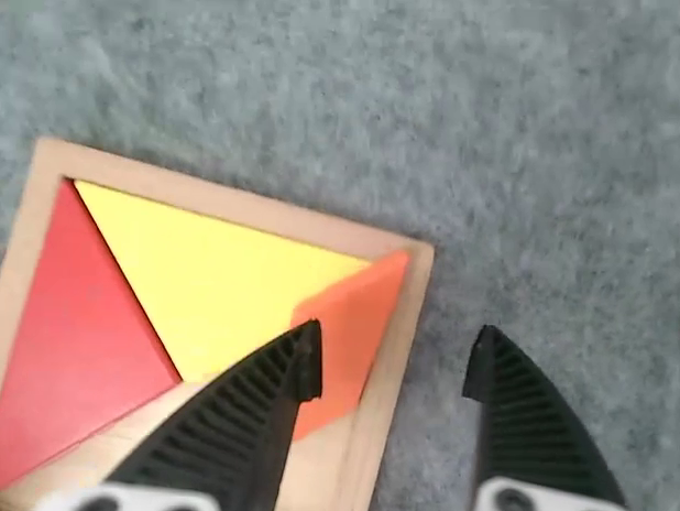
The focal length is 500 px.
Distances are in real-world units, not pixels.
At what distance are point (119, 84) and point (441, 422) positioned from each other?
0.147 meters

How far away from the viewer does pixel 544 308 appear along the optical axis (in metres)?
0.158

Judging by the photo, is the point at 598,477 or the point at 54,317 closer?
the point at 598,477

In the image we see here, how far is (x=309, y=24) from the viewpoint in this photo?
16.0cm

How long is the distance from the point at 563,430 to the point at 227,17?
149mm

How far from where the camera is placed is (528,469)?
8.2cm

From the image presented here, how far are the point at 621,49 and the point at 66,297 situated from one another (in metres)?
0.188

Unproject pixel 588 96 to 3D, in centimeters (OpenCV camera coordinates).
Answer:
(7.9, -5.1, 16.0)

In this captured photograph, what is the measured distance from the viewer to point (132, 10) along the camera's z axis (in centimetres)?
16.0

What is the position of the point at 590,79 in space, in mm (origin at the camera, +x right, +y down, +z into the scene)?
(80, -56, 160)

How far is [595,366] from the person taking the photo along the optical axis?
6.19 inches

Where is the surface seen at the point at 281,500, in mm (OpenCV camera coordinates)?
(-18, 75, 154)

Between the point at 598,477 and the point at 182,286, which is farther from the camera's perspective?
the point at 182,286

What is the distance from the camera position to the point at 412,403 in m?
0.157

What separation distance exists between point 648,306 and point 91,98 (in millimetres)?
187

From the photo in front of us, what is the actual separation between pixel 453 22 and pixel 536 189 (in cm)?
5.9

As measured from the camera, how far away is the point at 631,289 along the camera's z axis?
15.8cm

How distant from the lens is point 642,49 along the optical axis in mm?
160

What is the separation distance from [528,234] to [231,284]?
93 mm

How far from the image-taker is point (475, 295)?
0.158 metres

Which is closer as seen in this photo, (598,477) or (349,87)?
(598,477)
